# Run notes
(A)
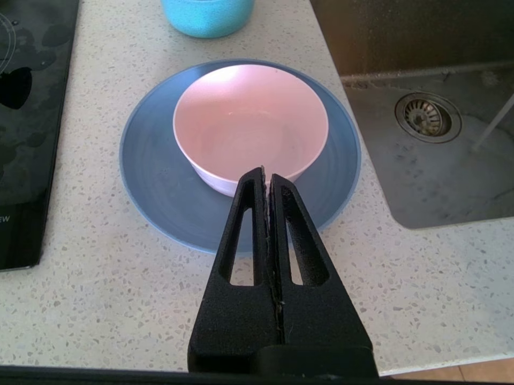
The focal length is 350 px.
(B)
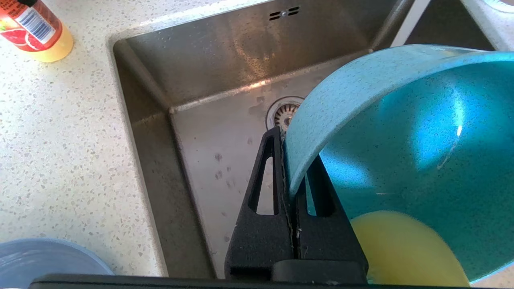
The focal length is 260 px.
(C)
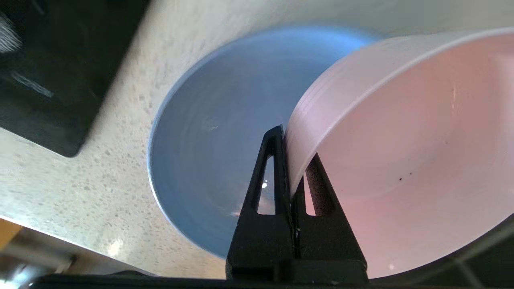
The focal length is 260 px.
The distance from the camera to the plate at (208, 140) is 19.6 cm.
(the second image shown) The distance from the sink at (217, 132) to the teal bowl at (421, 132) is 39.5 cm.
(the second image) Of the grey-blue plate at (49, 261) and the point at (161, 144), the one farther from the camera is the point at (161, 144).
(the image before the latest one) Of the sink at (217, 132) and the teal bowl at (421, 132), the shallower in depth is the teal bowl.
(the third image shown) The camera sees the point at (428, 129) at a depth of 14.6 cm.
